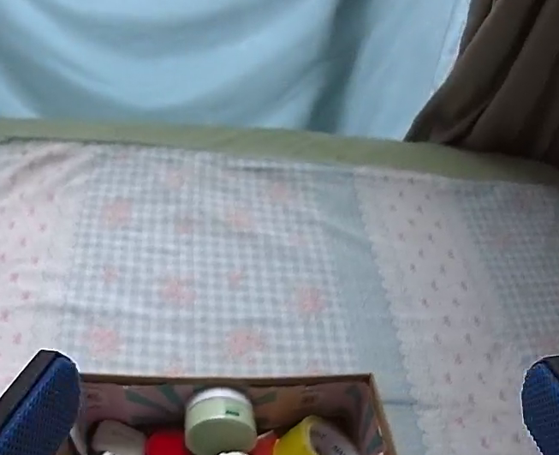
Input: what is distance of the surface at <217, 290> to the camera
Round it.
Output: 67 cm
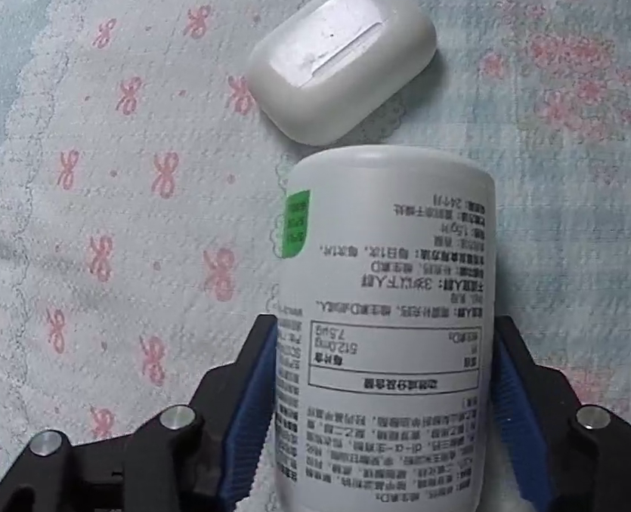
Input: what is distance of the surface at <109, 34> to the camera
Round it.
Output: 17 cm
